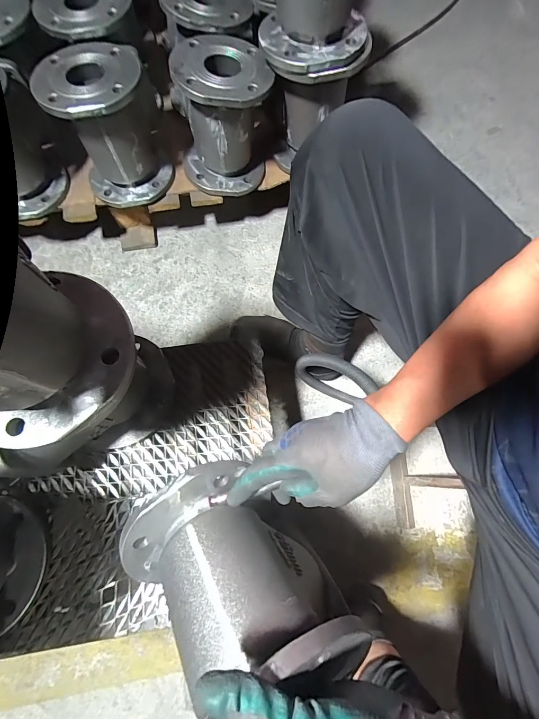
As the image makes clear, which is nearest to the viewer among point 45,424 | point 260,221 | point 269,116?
point 45,424

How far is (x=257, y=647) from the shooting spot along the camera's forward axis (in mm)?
251

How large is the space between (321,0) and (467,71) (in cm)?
92.7

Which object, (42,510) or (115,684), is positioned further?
(115,684)

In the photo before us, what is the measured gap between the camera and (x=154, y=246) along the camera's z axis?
839mm

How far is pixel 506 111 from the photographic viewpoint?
104.0 cm

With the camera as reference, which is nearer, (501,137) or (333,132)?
(333,132)

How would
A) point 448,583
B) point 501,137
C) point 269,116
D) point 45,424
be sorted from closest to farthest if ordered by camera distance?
1. point 45,424
2. point 448,583
3. point 269,116
4. point 501,137

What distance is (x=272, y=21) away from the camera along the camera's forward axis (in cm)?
55.9

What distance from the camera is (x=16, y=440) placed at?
301 millimetres

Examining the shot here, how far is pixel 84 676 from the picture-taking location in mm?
594

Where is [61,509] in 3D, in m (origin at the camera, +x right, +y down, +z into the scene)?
(-0.304, 0.220, 0.482)

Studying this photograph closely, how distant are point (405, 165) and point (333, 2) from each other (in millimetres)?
341

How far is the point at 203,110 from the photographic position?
0.590 metres

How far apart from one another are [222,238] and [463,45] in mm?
1074

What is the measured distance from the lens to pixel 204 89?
0.543m

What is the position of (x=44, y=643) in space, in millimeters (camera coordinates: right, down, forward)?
(-296, 373, 433)

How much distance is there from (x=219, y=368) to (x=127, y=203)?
16.90 inches

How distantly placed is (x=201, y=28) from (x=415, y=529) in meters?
1.046

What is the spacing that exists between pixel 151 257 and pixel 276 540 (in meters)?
0.725

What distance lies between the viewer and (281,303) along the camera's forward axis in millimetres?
630

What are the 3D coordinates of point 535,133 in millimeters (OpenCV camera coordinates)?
(827, -704, 1024)

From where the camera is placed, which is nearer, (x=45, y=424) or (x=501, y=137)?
(x=45, y=424)
